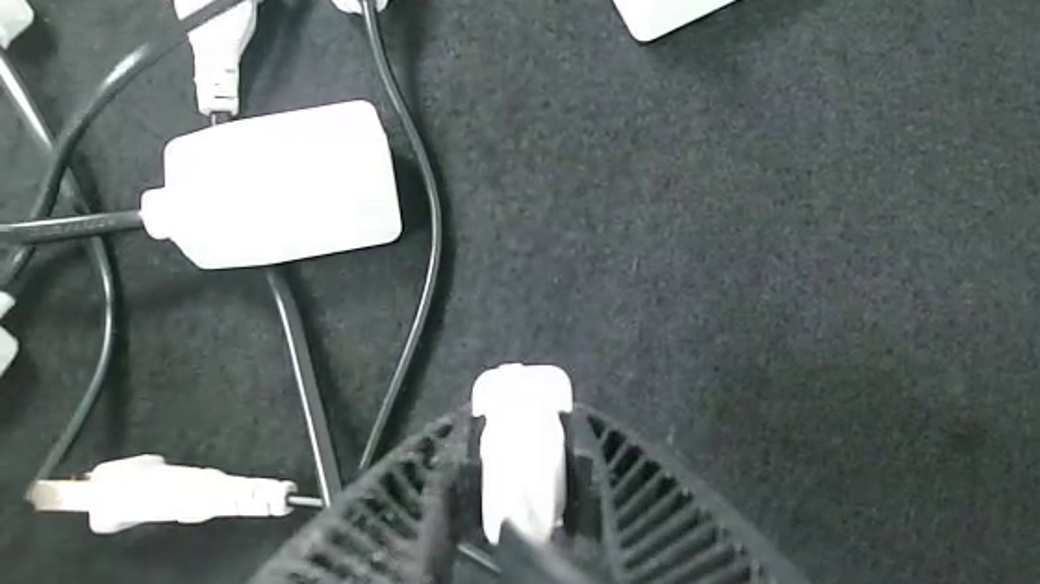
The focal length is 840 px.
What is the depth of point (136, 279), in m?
0.212
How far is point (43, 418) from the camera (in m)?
0.206
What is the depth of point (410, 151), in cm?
21.1
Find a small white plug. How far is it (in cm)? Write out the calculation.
Location: (134, 492)
Opposite edges: (158, 456), (164, 521)
Size in the image = sqrt((164 - 158)^2 + (521 - 456)^2) = 65 px
True size: about 1.5 cm
Depth = focal length * true size / size in the image = 840 * 1.5 / 65 = 19.4 cm
